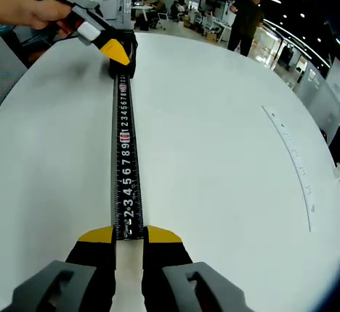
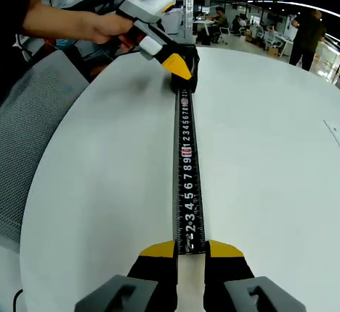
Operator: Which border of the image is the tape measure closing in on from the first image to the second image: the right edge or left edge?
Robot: right edge
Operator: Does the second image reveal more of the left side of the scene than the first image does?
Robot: yes
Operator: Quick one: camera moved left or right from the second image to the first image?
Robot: right
